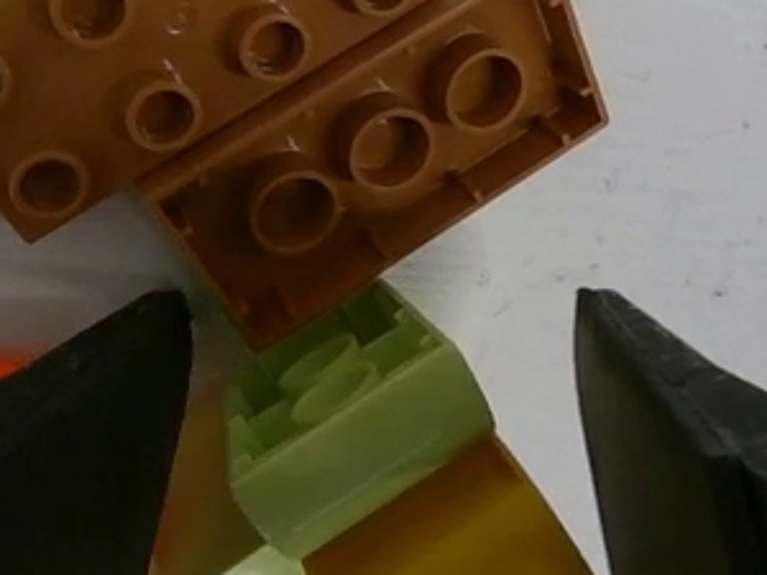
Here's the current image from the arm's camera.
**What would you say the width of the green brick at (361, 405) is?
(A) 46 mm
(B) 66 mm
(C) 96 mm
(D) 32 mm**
(D)

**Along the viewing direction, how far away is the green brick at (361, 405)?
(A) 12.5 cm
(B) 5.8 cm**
(A)

